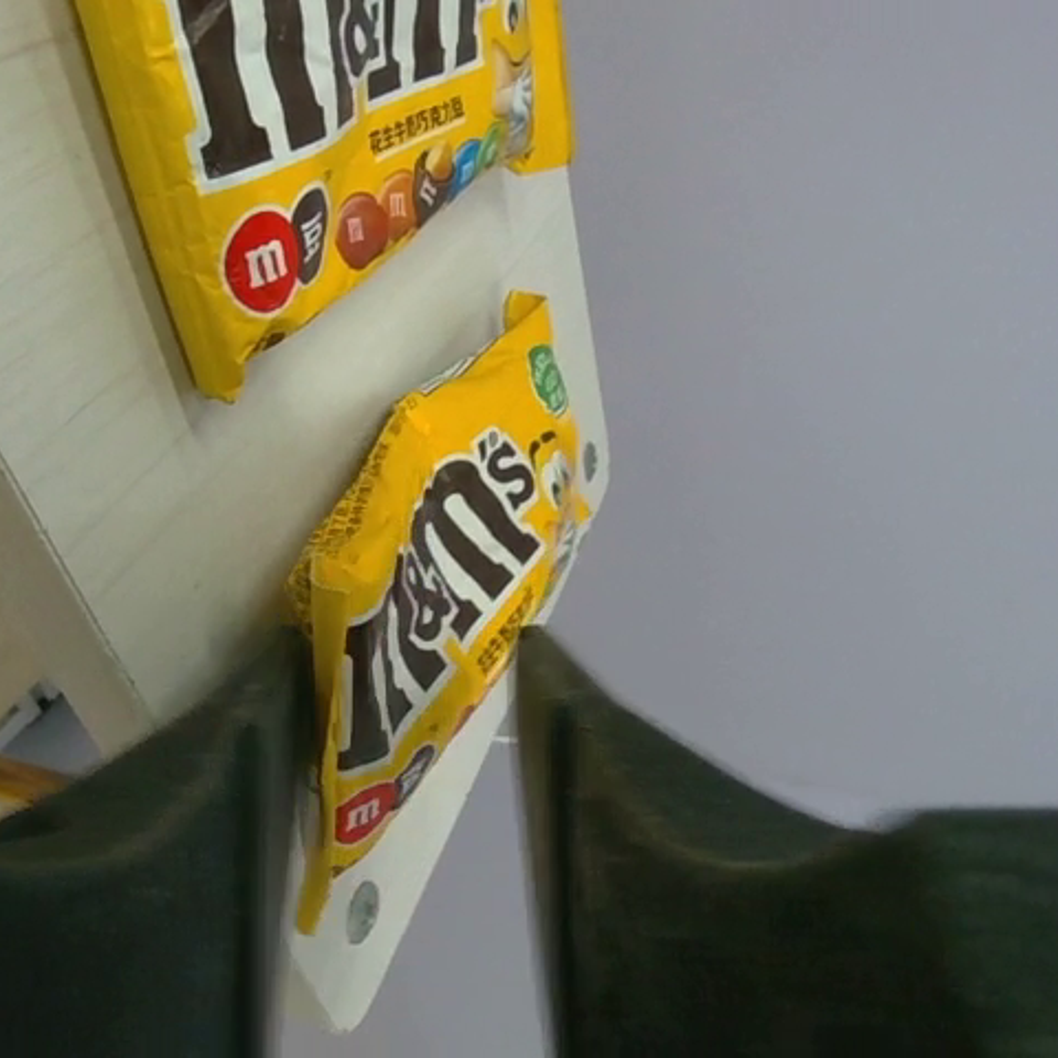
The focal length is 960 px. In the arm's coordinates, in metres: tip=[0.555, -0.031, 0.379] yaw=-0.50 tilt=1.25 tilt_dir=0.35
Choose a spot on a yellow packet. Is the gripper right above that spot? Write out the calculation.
Yellow packet: at (446, 541)
Where the gripper would land: (406, 642)
Error right in the image: about 0.015 m
Error up in the image: about 0.015 m
Image right, in the arm's axes = (cos(yaw), sin(yaw)) = (cos(-0.50), sin(-0.50)) = (0.878, -0.479)
Image up, in the arm's axes = (-sin(yaw), cos(yaw)) = (0.479, 0.878)
Move = error right * image right + error up * image up = 0.015 * (0.878, -0.479) + 0.015 * (0.479, 0.878) = (0.020, 0.006) m
Target = tip + move = (0.555, -0.031) + (0.020, 0.006) = (0.575, -0.025) m
Distance to move = sqrt(0.020^2 + 0.006^2) = 0.021 m
Lined up (within 0.02 m)? 0.021 >= 0.02, so no
